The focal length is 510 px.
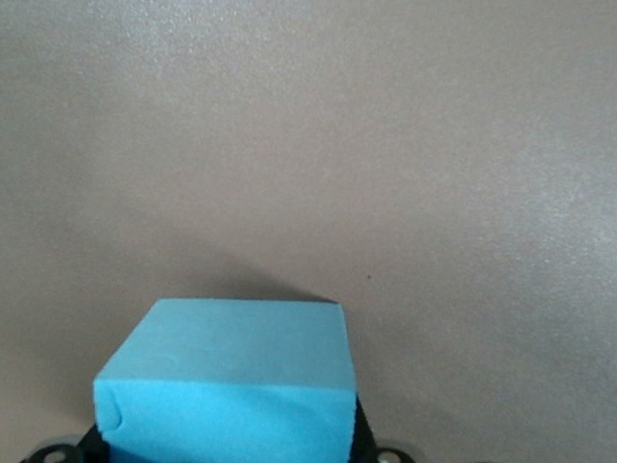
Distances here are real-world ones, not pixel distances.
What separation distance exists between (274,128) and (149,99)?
4.2 cm

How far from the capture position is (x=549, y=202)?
166 mm

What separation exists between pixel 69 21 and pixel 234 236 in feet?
0.286

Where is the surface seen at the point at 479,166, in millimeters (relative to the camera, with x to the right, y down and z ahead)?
(53, -20, 164)

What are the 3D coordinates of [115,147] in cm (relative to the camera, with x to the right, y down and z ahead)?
(-6.4, -2.8, 16.5)

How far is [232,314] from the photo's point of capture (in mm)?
156

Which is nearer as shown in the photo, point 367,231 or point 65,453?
point 65,453

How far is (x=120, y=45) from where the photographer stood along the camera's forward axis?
0.159m

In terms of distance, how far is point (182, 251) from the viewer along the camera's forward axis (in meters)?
0.171

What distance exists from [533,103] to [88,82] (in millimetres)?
140

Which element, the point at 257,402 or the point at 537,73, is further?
the point at 537,73

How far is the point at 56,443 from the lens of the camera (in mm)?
116

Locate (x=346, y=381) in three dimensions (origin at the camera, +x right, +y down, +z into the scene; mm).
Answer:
(8, 35, 118)

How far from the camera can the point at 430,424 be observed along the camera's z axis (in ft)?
0.592

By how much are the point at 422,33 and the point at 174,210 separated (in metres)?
0.096

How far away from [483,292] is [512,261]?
0.044 feet

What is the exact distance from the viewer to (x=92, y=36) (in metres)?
0.159

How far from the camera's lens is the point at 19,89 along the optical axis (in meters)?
0.162

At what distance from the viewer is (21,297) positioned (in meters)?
0.175

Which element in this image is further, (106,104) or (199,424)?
(106,104)
